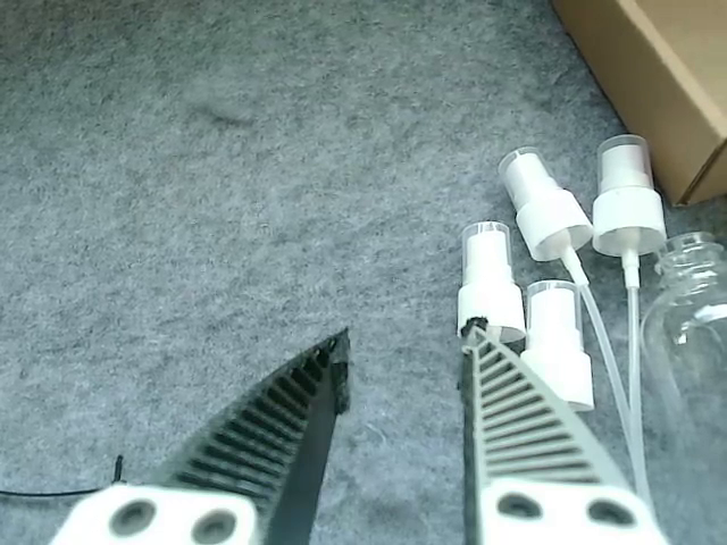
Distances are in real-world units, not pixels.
Checking: how far is the point at [170, 513] from the point at [457, 274]?
Answer: 14.8 centimeters.
How far from the point at [649, 369] is the point at [596, 176]?
Answer: 7.8 centimeters.
Looking at this photo, what's the depth of the point at [596, 176]?
Answer: 20.7 centimeters.
If I'm looking through this camera, how far away is the point at [649, 369]?
Answer: 17.6 centimeters.
camera to the point at [457, 274] distance pls
Answer: 20.2 centimeters.
